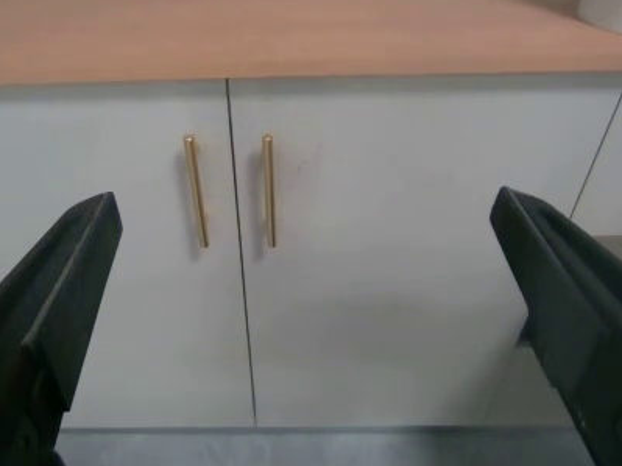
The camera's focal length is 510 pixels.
- How far is the spot at pixel [440, 172] from the cabinet doors at pixel [240, 254] in cm?
- around 26.1 cm
- Report the depth value at the cabinet doors at pixel [240, 254]. (Unit: cm)
- around 64.0 cm
- how about the spot at pixel [521, 455], is it farther than 150 cm from the camera
- no
